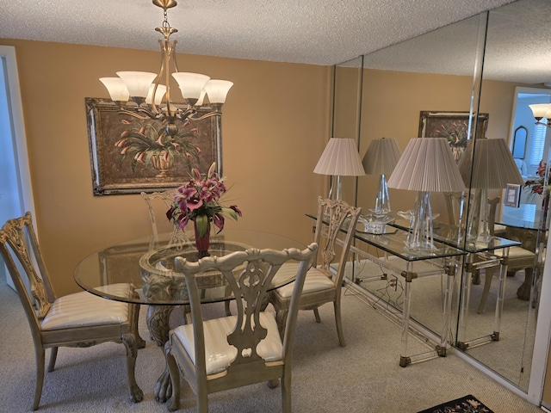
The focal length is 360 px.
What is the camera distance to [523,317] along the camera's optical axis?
2.10 meters

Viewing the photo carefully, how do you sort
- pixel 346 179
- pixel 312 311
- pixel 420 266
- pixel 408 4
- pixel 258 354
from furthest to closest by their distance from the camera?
1. pixel 346 179
2. pixel 312 311
3. pixel 420 266
4. pixel 408 4
5. pixel 258 354

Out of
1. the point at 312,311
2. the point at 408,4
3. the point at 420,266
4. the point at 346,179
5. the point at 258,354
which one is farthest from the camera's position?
the point at 346,179

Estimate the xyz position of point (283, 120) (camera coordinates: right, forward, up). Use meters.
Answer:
(0.08, 3.75, 0.90)

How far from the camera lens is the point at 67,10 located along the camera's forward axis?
2.19m

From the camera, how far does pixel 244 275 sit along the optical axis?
4.92 feet

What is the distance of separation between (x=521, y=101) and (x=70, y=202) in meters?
3.41

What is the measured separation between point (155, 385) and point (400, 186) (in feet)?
6.29

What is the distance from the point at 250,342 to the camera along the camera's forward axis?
1620 millimetres

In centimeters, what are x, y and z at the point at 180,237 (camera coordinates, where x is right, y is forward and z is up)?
(-73, 278, -24)

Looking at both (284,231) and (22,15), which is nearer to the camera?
(22,15)

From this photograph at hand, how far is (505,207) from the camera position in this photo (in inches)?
85.0

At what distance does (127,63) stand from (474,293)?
326 cm

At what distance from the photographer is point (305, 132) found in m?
3.87

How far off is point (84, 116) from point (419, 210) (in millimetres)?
2793

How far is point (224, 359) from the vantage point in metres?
1.67

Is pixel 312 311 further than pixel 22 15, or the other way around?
pixel 312 311

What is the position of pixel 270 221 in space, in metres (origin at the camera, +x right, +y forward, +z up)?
(-0.05, 3.87, -0.16)

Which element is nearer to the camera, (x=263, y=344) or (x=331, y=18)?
(x=263, y=344)

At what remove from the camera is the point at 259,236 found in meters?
2.99

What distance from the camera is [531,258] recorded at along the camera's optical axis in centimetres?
203

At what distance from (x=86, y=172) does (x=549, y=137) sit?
3.34 m

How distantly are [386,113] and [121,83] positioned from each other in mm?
2142
